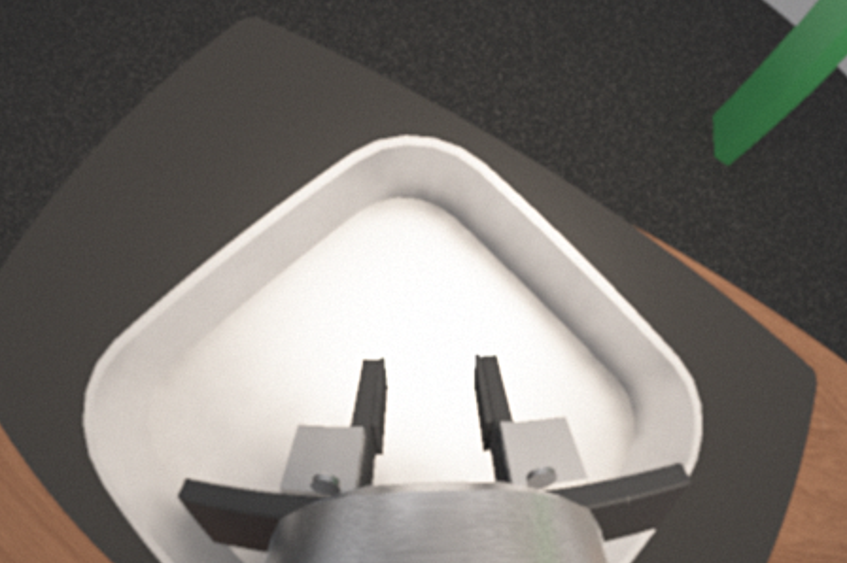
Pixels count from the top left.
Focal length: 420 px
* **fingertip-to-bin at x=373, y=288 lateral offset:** left: 3.0 cm
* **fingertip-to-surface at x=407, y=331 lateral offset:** left: 1.0 cm
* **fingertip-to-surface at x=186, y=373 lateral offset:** left: 13.7 cm
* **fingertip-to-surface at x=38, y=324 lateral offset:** left: 26.6 cm
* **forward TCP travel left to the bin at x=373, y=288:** 11.7 cm
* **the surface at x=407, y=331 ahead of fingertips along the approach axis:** 10.1 cm
